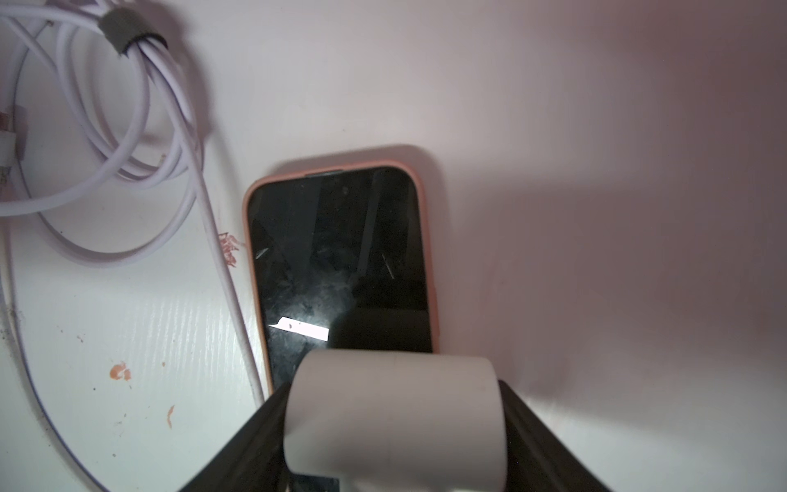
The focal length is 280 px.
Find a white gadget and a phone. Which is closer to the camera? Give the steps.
White gadget: pixel (395, 408), depth ≈ 7.4 cm
Phone: pixel (340, 255), depth ≈ 11.1 cm
Compare the depths: 7.4 < 11.1
Closer to the camera: white gadget
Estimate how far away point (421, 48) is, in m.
0.106
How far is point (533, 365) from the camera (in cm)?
11.3
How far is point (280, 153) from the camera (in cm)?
11.9
